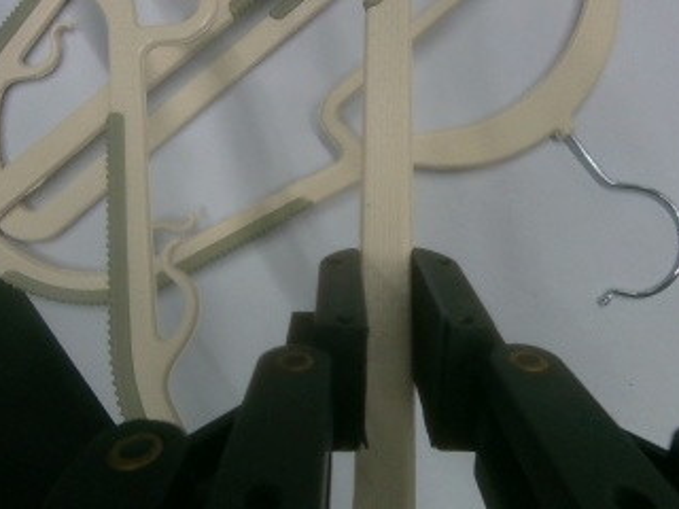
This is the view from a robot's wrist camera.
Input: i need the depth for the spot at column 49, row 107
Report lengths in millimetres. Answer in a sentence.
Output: Looking through the camera, the spot at column 49, row 107 is about 182 millimetres away.
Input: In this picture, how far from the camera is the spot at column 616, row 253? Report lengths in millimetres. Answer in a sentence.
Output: The camera depth at the spot at column 616, row 253 is 194 millimetres.
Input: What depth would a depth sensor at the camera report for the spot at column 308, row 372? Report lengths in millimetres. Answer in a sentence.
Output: Judging by eye, the spot at column 308, row 372 is 62 millimetres from the camera.
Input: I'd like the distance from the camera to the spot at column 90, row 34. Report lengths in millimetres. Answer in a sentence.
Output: The camera's distance to the spot at column 90, row 34 comes out to 184 millimetres.
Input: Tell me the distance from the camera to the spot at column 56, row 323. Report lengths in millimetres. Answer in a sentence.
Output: The range from the camera to the spot at column 56, row 323 is 180 millimetres.
